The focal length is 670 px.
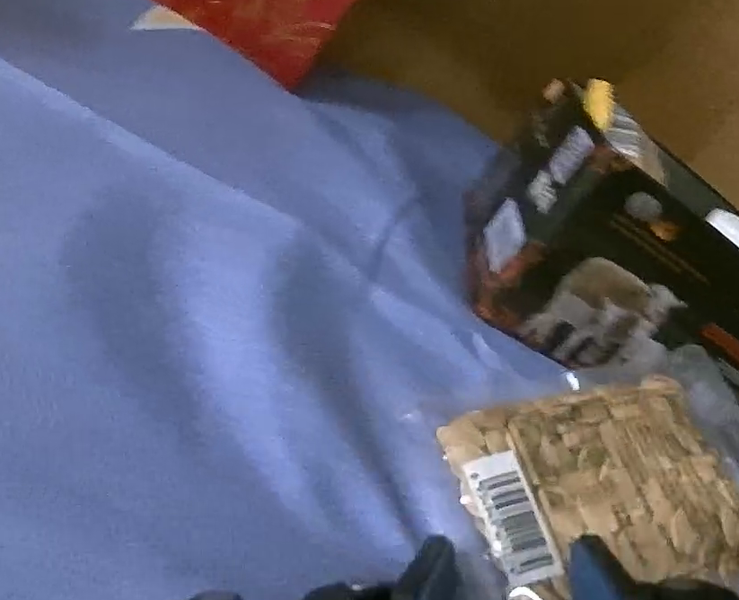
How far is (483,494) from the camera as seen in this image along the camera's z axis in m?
0.16

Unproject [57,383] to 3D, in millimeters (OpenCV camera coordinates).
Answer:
(-71, 16, 138)

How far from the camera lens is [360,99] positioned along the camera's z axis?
1.162 ft

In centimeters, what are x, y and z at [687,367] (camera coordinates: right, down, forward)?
(13.0, 2.6, 25.1)

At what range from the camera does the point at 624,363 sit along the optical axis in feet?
0.85

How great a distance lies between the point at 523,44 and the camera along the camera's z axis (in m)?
0.41

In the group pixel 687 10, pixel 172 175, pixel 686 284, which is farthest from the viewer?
pixel 687 10

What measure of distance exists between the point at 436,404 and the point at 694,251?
0.12 m

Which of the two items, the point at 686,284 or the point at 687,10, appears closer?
the point at 686,284

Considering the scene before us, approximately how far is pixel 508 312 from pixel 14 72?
8.21 inches

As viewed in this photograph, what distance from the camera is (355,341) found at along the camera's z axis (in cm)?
20.0

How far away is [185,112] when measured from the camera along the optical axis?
0.795ft

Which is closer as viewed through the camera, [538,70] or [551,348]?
[551,348]

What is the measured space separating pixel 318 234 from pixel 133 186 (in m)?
0.07

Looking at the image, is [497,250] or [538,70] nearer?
[497,250]

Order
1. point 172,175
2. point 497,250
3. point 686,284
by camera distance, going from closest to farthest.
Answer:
1. point 172,175
2. point 686,284
3. point 497,250

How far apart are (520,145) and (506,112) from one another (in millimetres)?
146

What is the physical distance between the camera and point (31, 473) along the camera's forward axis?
4.74 inches

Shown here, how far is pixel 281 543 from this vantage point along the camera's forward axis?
138mm

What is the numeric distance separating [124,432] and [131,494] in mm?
15

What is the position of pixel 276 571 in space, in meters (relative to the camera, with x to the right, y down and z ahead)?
(-0.022, 0.056, 0.133)

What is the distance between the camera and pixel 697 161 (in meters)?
0.43

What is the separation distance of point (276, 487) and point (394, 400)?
0.05m
